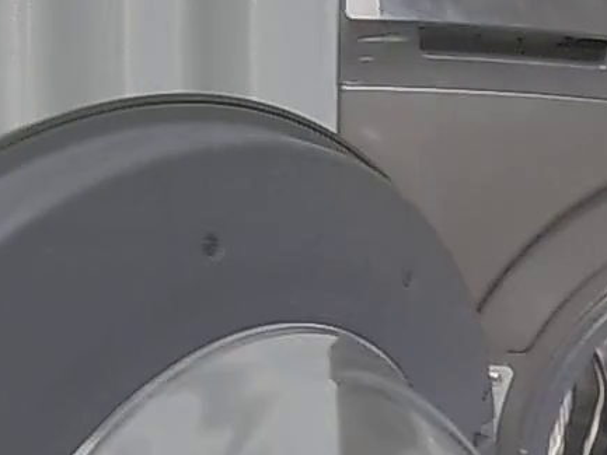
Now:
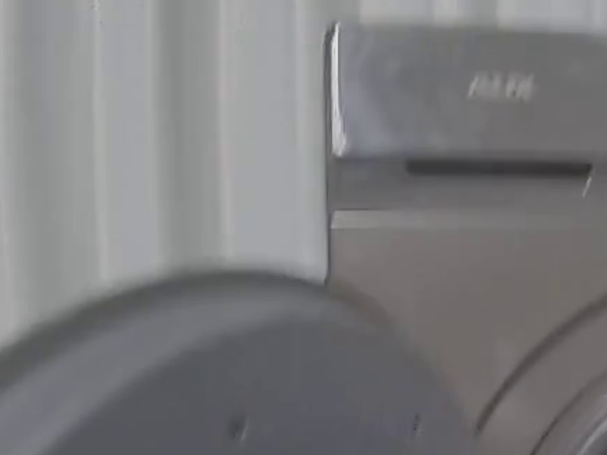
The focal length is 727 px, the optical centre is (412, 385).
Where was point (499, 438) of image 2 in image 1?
[503, 317]
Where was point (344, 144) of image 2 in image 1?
[357, 11]
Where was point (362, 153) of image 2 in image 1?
[375, 20]
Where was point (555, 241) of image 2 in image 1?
[569, 120]
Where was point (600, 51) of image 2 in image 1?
out of view
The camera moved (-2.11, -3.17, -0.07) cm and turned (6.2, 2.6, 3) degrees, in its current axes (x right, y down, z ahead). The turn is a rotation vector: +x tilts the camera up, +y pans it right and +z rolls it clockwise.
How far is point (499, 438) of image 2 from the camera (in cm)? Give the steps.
In image 1: (503, 317)
Lens distortion: small
With the camera's turn undone = (503, 317) rotated by (-6.2, -2.6, -3) degrees = (468, 392)
Disparity in y = 392 − 438 = -46 px
Pixels from centre = 392 − 385 = 7 px
Depth = (focal length × move down − pixels from centre × move ahead) / disparity = (727 × (-3.17) − 7 × (-0.07)) / (-46) = (-2304.59 − (-0.49)) / (-46) = -2304.1 / (-46) = 50.1 cm
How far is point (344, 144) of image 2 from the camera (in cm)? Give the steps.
In image 1: (357, 11)
Lens distortion: too large to triangulate
Depth ≈ 43.5 cm
